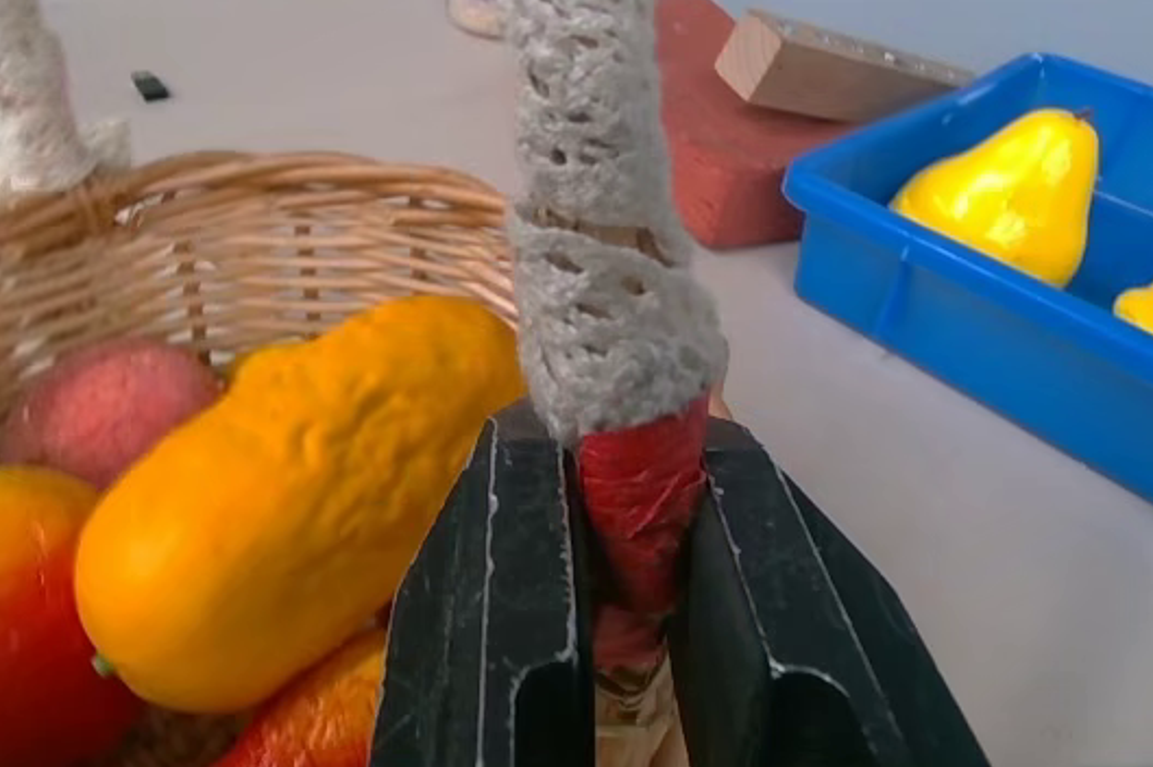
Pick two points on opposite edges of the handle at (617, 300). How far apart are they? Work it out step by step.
True size: about 1.5 cm
Opposite edges: (522, 316), (701, 286)
Size in pixels = sqrt((701 - 522)^2 + (316 - 286)^2) = 181 px
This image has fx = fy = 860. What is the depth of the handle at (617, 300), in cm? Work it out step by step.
Distance = focal length * true size / size in pixels = 860 * 1.5 / 181 = 7.1 cm
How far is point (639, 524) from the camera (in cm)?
7.3
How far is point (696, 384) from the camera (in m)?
0.070
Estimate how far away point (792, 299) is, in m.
0.371
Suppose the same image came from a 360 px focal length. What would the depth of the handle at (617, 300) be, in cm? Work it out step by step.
Distance = focal length * true size / size in pixels = 360 * 1.5 / 181 = 3.0 cm
